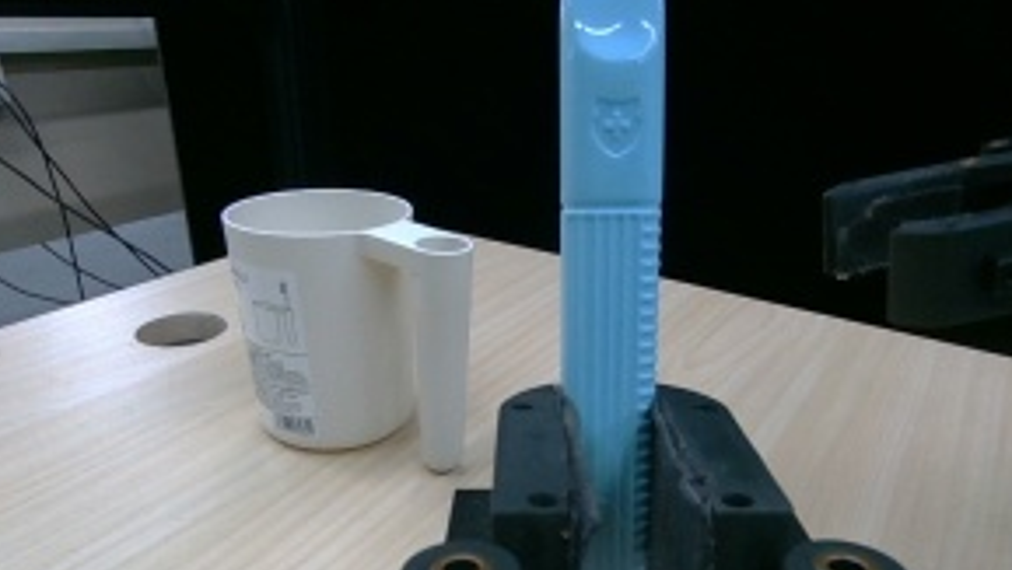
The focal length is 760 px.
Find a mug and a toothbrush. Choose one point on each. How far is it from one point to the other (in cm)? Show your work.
Mug: pixel (337, 319), depth ≈ 29.8 cm
Toothbrush: pixel (611, 326), depth ≈ 8.3 cm
Gap across the image ≈ 9.2 cm
Depth gap = 29.8 - 8.3 = 21.5 cm
Straight-line distance = sqrt(gap across the image^2 + depth gap^2) = sqrt(9.2^2 + 21.5^2) = 23.4 cm
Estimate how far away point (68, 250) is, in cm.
148.3
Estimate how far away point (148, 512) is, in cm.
29.1
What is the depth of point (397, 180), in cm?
116.6
